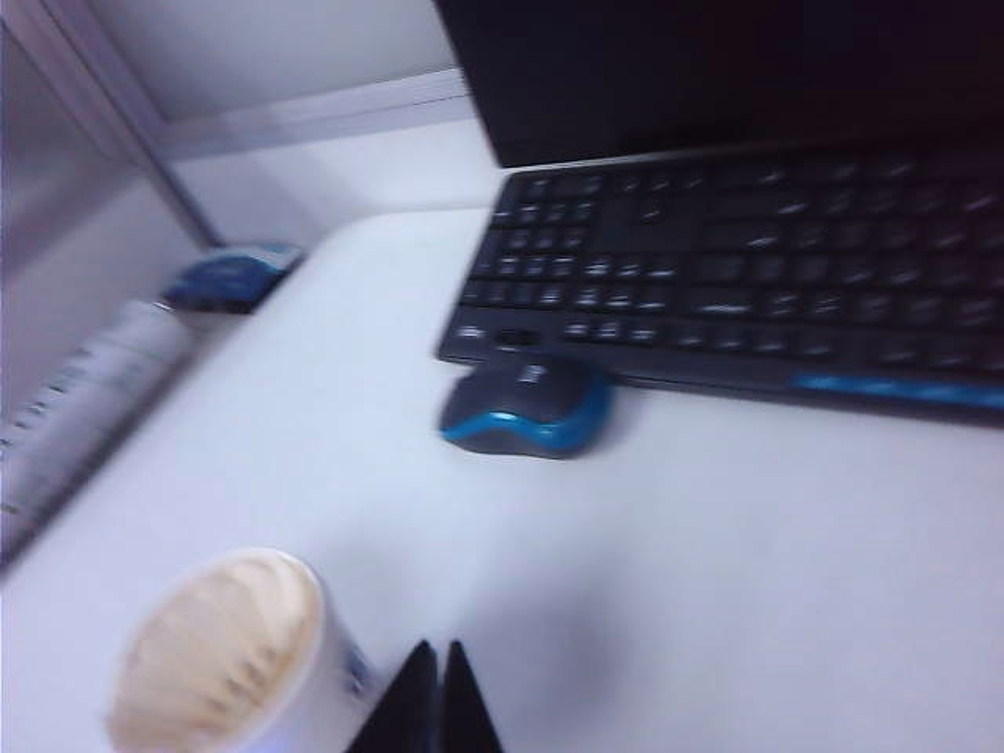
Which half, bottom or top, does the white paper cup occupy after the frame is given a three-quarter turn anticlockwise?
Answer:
top
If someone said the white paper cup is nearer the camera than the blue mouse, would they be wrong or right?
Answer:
right
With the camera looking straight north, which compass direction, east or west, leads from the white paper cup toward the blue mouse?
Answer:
east
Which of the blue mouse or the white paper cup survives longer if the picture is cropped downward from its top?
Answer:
the white paper cup
